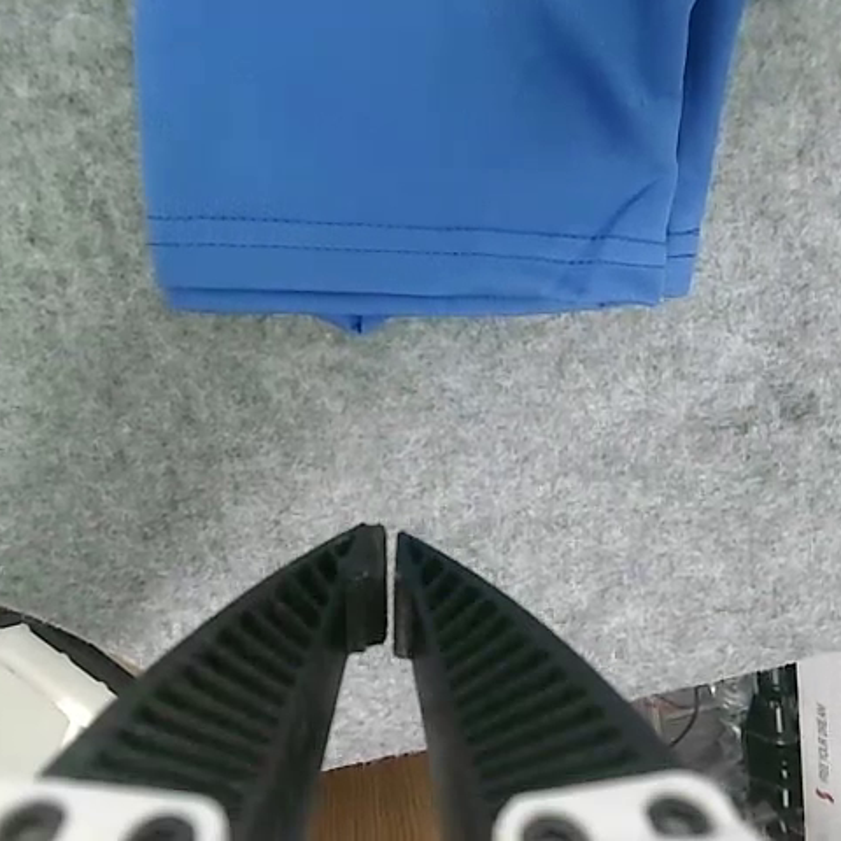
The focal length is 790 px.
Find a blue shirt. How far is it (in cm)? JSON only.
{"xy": [426, 142], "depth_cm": 20.0}
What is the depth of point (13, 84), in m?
0.206
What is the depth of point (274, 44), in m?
0.191
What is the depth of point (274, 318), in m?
0.233
